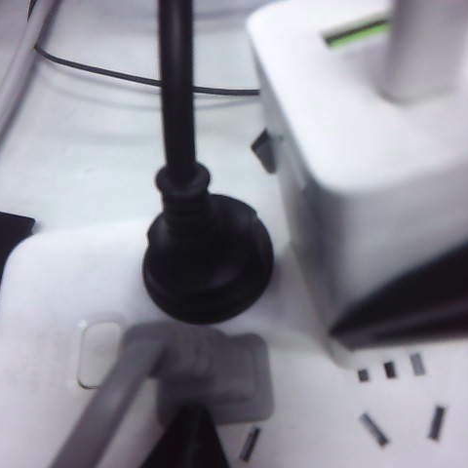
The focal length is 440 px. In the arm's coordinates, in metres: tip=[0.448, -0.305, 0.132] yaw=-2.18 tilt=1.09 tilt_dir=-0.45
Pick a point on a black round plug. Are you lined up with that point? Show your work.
Black round plug: pixel (207, 257)
Spot straight below the gripper: (194, 412)
Error right in the image ~ 0.004 m
Error up in the image ~ 0.032 m
Image right, in the arm's axes = (cos(yaw), sin(yaw)) = (cos(-2.18), sin(-2.18)) = (-0.572, -0.820)
Image up, in the arm's axes = (-sin(yaw), cos(yaw)) = (0.820, -0.572)
Move = error right * image right + error up * image up = 0.004 * (-0.572, -0.820) + 0.032 * (0.820, -0.572) = (0.024, -0.022) m
New position = tip + move = (0.448, -0.305) + (0.024, -0.022) = (0.472, -0.327) m
Distance to move = sqrt(0.024**2 + (-0.022)**2) = 0.033 m
Lined up (within 0.02 m)? 0.033 >= 0.02, so no
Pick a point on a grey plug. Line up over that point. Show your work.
Grey plug: pixel (211, 374)
Spot straight below the gripper: (194, 412)
Error right in the image ~ 0.003 m
Error up in the image ~ 0.008 m
Image right, in the arm's axes = (cos(yaw), sin(yaw)) = (cos(-2.18), sin(-2.18)) = (-0.572, -0.820)
Image up, in the arm's axes = (-sin(yaw), cos(yaw)) = (0.820, -0.572)
Move = error right * image right + error up * image up = 0.003 * (-0.572, -0.820) + 0.008 * (0.820, -0.572) = (0.005, -0.007) m
New position = tip + move = (0.448, -0.305) + (0.005, -0.007) = (0.453, -0.312) m
Distance to move = sqrt(0.005**2 + (-0.007)**2) = 0.009 m
Lined up before moving (within 0.02 m)? 0.009 < 0.02, so yes
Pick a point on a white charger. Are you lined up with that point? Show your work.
White charger: pixel (385, 186)
Spot straight below the gripper: (194, 412)
Error right in the image ~ 0.041 m
Error up in the image ~ 0.014 m
Image right, in the arm's axes = (cos(yaw), sin(yaw)) = (cos(-2.18), sin(-2.18)) = (-0.572, -0.820)
Image up, in the arm's axes = (-sin(yaw), cos(yaw)) = (0.820, -0.572)
Move = error right * image right + error up * image up = 0.041 * (-0.572, -0.820) + 0.014 * (0.820, -0.572) = (-0.012, -0.042) m
New position = tip + move = (0.448, -0.305) + (-0.012, -0.042) = (0.436, -0.347) m
Distance to move = sqrt((-0.012)**2 + (-0.042)**2) = 0.044 m
Lined up (within 0.02 m)? 0.044 >= 0.02, so no
